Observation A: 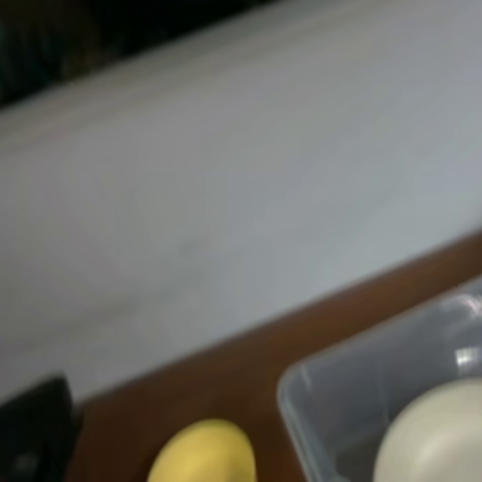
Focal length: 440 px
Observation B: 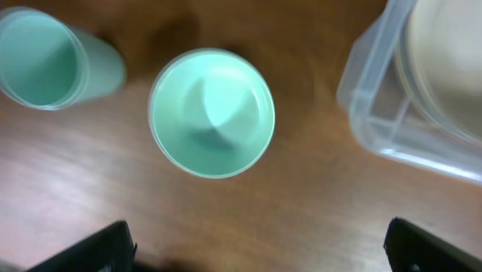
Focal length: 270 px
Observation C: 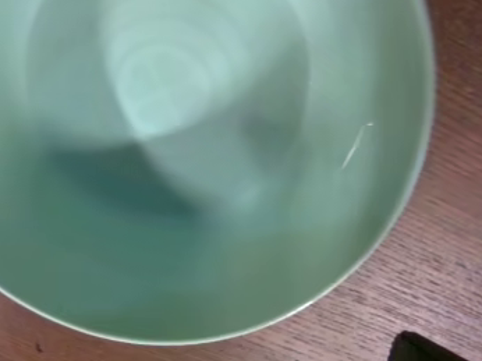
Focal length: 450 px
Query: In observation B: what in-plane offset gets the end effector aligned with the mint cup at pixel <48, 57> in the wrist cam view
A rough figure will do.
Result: Left 0.21 m; up 0.03 m
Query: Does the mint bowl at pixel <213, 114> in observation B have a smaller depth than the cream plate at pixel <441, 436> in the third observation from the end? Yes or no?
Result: Yes
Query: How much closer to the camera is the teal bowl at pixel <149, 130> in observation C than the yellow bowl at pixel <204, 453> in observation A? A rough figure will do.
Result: 0.33 m
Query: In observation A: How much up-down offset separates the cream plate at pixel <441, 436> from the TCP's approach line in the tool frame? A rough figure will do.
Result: Down 0.27 m
